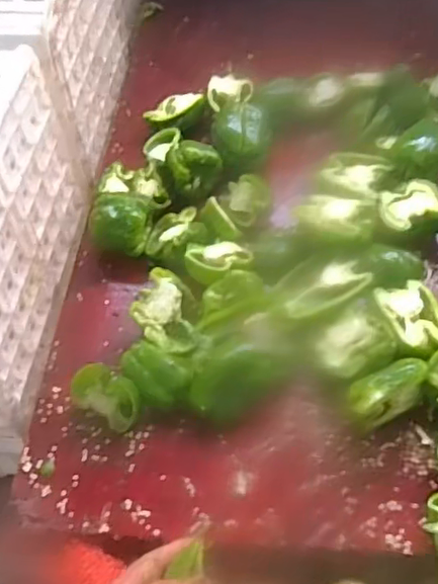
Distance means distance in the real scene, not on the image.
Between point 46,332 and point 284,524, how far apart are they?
14.78 inches

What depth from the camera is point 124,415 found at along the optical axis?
2.051 feet

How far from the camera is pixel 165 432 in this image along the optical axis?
0.635m

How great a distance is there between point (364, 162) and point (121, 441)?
45.6cm

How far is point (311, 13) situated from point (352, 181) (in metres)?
0.509

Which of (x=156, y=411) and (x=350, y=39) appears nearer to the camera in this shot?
(x=156, y=411)

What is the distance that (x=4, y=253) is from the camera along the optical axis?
2.123 ft

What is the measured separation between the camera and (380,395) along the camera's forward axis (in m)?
0.576

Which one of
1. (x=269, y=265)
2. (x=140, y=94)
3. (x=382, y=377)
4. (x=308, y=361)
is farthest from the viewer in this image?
(x=140, y=94)

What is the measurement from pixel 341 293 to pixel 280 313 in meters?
0.070

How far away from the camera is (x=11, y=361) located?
68.1 cm

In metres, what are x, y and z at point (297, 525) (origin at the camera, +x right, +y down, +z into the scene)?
(0.074, 0.220, 0.571)

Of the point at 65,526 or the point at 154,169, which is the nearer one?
the point at 65,526

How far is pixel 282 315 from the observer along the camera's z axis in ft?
2.185

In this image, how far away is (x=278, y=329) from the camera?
0.661 m

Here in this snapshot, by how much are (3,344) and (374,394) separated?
393 millimetres

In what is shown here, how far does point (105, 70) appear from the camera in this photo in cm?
94.5

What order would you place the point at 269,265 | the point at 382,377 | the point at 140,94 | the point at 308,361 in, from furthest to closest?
the point at 140,94 → the point at 269,265 → the point at 308,361 → the point at 382,377

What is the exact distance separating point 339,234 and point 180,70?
1.602ft

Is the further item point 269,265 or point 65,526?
point 269,265

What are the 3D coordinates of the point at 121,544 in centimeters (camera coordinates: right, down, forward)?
(-9.2, 23.9, 57.5)

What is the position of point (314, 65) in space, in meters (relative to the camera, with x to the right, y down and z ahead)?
(0.160, -0.381, 1.014)

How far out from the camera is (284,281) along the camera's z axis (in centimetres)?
71.9
